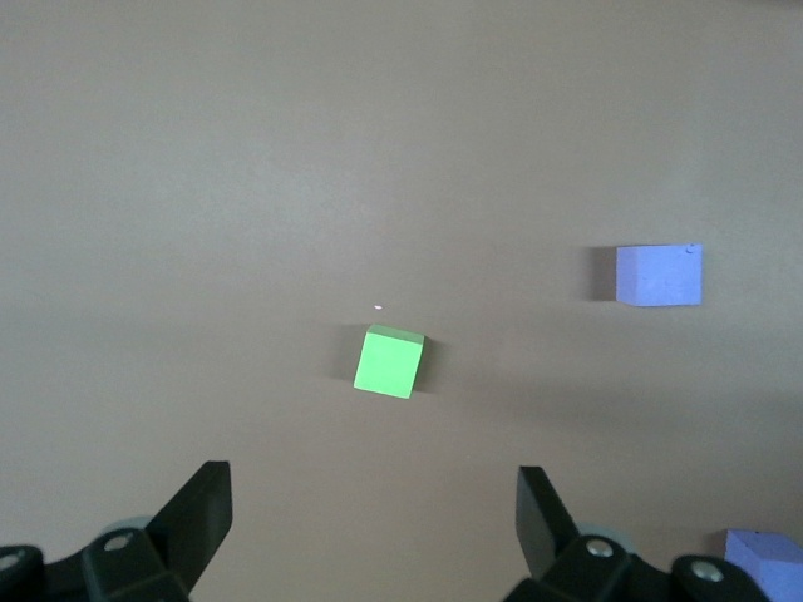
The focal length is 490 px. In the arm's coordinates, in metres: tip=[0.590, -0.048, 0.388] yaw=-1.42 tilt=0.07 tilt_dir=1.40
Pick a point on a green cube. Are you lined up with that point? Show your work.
Green cube: pixel (392, 350)
Spot straight below the gripper: (416, 344)
Gap right in the image ≈ -0.025 m
Gap up in the image ≈ -0.005 m
Image right, in the arm's axes = (cos(yaw), sin(yaw)) = (cos(-1.42), sin(-1.42)) = (0.150, -0.989)
Image up, in the arm's axes = (-sin(yaw), cos(yaw)) = (0.989, 0.150)
Move = gap right * image right + gap up * image up = -0.025 * (0.150, -0.989) + (-0.005) * (0.989, 0.150) = (-0.009, 0.024) m
Goal = tip + move = (0.590, -0.048) + (-0.009, 0.024) = (0.581, -0.024) m
Length of the move = sqrt((-0.009)^2 + 0.024^2) = 0.026 m
Lined up (within 0.02 m)? 0.026 >= 0.02, so no
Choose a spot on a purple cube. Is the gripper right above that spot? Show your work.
Purple cube: pixel (661, 275)
Spot straight below the gripper: (416, 344)
Gap right in the image ≈ 0.243 m
Gap up in the image ≈ 0.066 m
Image right, in the arm's axes = (cos(yaw), sin(yaw)) = (cos(-1.42), sin(-1.42)) = (0.150, -0.989)
Image up, in the arm's axes = (-sin(yaw), cos(yaw)) = (0.989, 0.150)
Move = gap right * image right + gap up * image up = 0.243 * (0.150, -0.989) + 0.066 * (0.989, 0.150) = (0.102, -0.230) m
Goal = tip + move = (0.590, -0.048) + (0.102, -0.230) = (0.692, -0.278) m
Length of the move = sqrt(0.102^2 + (-0.230)^2) = 0.252 m
Lined up (within 0.02 m)? 0.252 >= 0.02, so no
